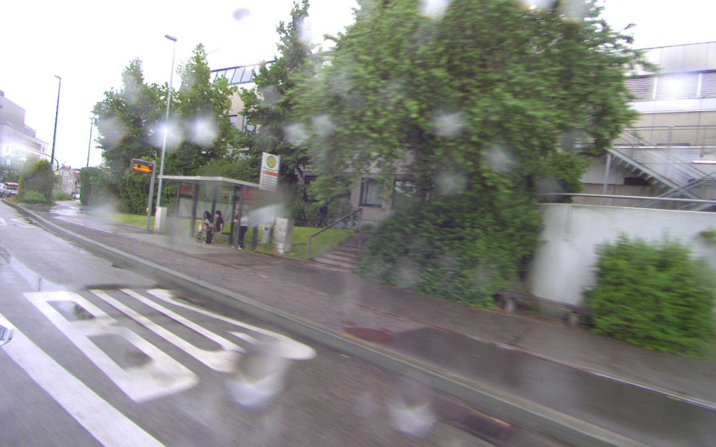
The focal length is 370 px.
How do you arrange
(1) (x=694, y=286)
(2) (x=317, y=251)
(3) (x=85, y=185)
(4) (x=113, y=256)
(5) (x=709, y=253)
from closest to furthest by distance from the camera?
(1) (x=694, y=286), (5) (x=709, y=253), (4) (x=113, y=256), (2) (x=317, y=251), (3) (x=85, y=185)

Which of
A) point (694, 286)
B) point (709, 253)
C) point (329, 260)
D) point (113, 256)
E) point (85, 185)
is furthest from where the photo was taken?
point (85, 185)

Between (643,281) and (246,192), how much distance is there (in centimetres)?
1196

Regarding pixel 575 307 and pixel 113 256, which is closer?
pixel 575 307

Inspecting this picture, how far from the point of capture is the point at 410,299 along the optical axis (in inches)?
330

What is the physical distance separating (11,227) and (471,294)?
15.0 meters

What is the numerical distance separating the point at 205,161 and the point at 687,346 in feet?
91.2

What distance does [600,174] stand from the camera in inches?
727

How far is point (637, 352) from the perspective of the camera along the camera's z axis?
6.52 metres

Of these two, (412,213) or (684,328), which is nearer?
(684,328)

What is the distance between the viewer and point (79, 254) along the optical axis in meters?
9.05

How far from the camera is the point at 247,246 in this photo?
14650mm

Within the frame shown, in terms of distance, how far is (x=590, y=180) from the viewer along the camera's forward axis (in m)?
18.7

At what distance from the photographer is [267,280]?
27.7 ft

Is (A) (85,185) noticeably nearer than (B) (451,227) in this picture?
No

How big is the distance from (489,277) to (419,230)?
2097 millimetres

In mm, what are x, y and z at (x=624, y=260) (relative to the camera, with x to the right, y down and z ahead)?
(5206, 511, 7222)

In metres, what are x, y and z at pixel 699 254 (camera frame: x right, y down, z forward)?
(7.16, 0.43, 7.75)

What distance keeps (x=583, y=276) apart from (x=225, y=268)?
8.77 m

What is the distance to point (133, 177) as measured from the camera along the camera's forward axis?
2851 centimetres

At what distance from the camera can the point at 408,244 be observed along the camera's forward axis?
9.77 meters

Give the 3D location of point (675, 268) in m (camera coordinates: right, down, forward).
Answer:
(5.86, 0.63, 6.82)

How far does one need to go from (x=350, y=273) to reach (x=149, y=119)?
27.7 meters
